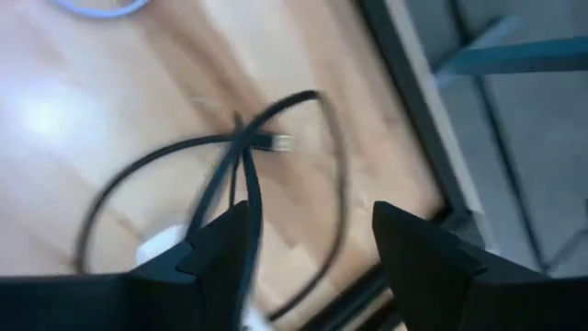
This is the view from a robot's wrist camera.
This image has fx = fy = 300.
- the surface at (364,195) z distance from camera (centimeters): 29.2
- the wooden counter seen at (55,109)/the surface at (375,52) closer to camera: wooden counter seen at (55,109)
- Distance (the surface at (209,57), the wooden counter seen at (55,109)) (centimeters): 10.6
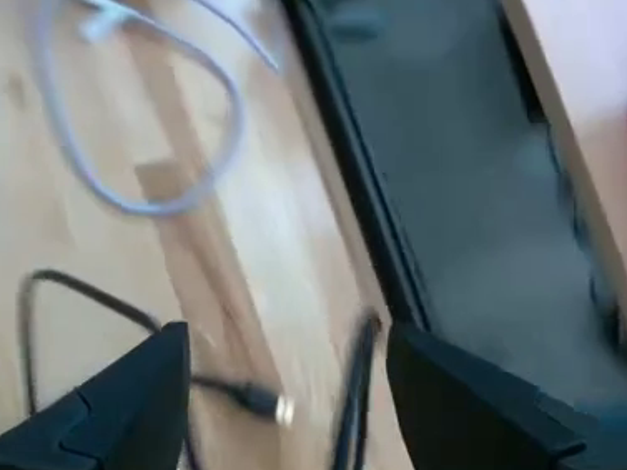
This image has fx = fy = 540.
- the surface at (120,206) z distance from camera (centimeters): 29.2
- the surface at (72,178)/the surface at (611,198) closer to camera: surface at (72,178)
- Distance (the surface at (602,113), the surface at (355,198)) (centimeters): 55.6
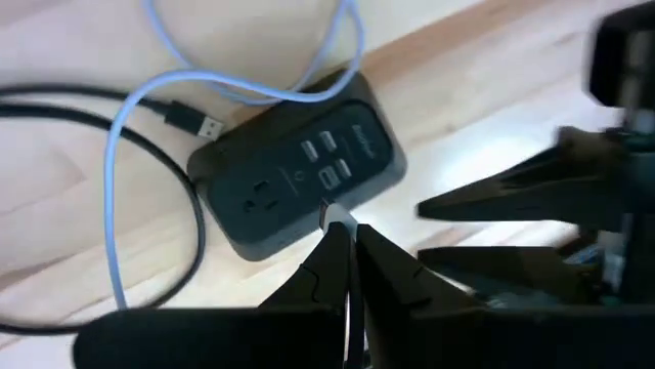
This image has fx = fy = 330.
- the black power hub seen at (297,179) z distance from camera (centimeters): 19.6
- the surface at (186,267)/the surface at (405,280) closer to camera: surface at (405,280)
- Distance (the surface at (95,56), the surface at (599,206)) (centimeters): 25.0
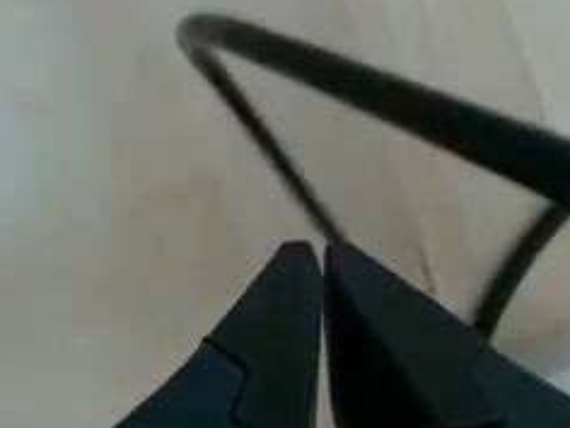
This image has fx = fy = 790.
- the bend seen at (196,30) z distance from camera (centimeters): 20.2
- Distance (the bend seen at (196,30), the surface at (121,320)) (centimeters): 7.7
